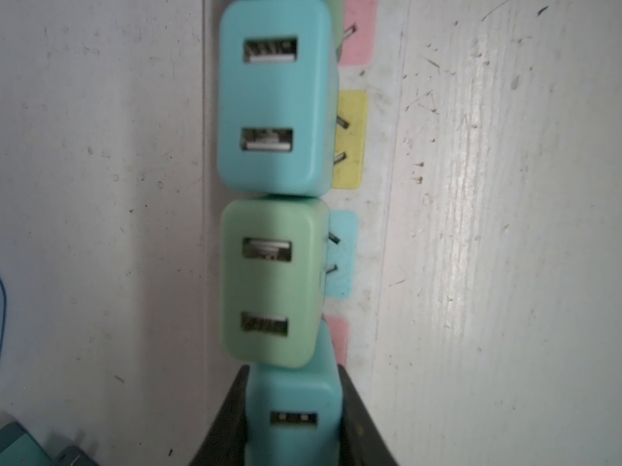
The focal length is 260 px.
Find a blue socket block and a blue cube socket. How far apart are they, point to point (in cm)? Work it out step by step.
Blue socket block: pixel (294, 400), depth ≈ 7.0 cm
Blue cube socket: pixel (278, 60), depth ≈ 5.9 cm
Gap across the image ≈ 7.8 cm
Depth gap = 7.0 - 5.9 = 1.1 cm
Straight-line distance = √(gap across the image² + depth gap²) = √(7.8² + 1.1²) = 7.9 cm
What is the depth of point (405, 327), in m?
0.14
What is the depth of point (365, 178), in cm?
12.8
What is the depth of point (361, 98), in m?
0.12
